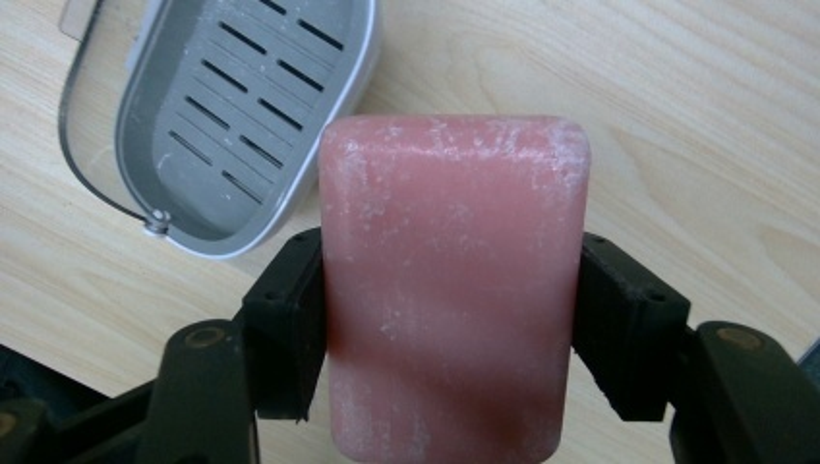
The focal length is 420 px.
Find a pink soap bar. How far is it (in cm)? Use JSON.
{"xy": [453, 190], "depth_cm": 7.4}
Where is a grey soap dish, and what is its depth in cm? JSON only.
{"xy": [204, 97], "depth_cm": 17.2}
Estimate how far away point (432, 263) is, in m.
0.077
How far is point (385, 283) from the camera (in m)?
0.079
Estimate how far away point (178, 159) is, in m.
0.177
